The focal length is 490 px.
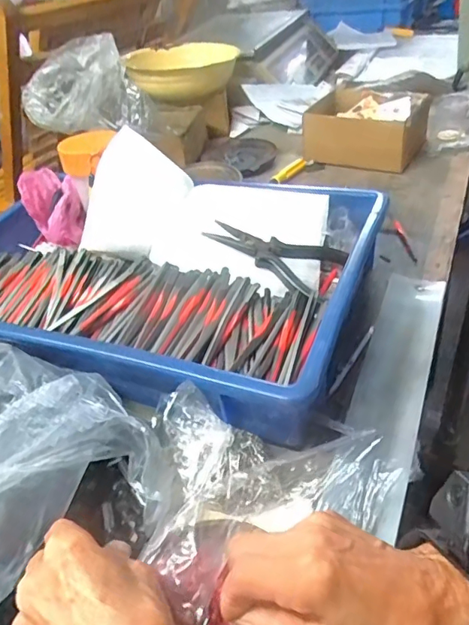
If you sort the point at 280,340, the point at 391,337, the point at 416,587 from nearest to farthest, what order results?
the point at 416,587 → the point at 280,340 → the point at 391,337

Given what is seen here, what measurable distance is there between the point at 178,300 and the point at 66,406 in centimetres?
13.2

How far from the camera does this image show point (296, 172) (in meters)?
0.69

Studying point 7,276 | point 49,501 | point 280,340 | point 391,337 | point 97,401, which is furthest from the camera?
point 7,276

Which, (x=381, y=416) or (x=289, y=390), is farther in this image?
(x=381, y=416)

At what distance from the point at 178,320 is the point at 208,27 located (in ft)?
3.54

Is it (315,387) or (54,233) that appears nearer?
(315,387)

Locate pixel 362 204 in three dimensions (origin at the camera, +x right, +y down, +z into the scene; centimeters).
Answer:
(12.9, -10.9, 49.9)

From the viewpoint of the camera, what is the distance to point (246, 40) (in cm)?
121.6

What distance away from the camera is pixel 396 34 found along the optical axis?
107.1 cm

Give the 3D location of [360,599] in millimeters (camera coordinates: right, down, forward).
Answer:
(58, 131, 227)

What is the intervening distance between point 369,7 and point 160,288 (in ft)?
3.45

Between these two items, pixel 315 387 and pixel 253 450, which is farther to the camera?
pixel 253 450

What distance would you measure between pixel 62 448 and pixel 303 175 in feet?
1.75

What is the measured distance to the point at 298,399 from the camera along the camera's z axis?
313mm

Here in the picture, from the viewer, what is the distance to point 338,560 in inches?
9.23

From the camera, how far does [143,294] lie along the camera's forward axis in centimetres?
43.3

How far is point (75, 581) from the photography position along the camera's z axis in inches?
8.86

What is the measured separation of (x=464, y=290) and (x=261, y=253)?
992 millimetres

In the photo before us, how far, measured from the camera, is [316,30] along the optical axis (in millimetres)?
1070

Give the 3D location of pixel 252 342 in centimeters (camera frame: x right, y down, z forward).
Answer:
(1.4, 2.4, 38.8)

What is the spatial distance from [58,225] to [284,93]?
0.50 meters

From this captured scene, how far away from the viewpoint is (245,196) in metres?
0.52
